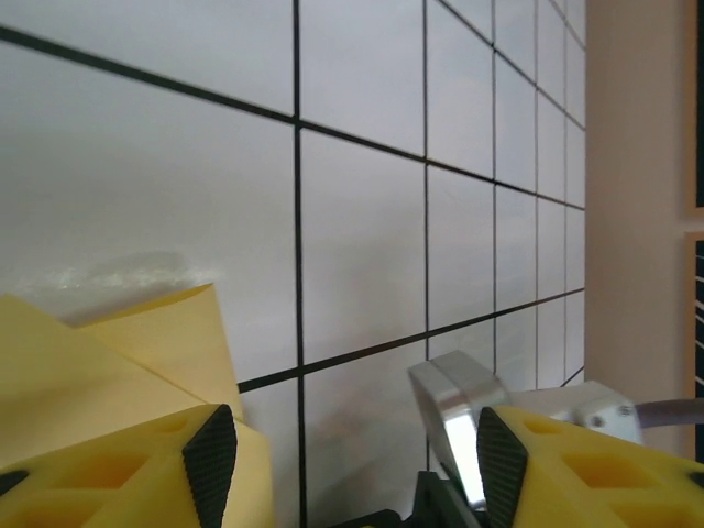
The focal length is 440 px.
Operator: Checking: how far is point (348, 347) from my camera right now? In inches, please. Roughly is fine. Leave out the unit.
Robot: 8
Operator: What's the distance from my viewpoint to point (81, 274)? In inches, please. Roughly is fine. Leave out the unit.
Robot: 5
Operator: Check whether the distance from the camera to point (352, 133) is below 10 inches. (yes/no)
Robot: Yes
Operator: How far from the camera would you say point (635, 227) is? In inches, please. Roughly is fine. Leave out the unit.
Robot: 23
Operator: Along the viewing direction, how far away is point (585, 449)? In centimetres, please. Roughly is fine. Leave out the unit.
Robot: 7
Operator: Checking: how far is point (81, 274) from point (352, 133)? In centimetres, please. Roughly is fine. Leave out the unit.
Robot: 13
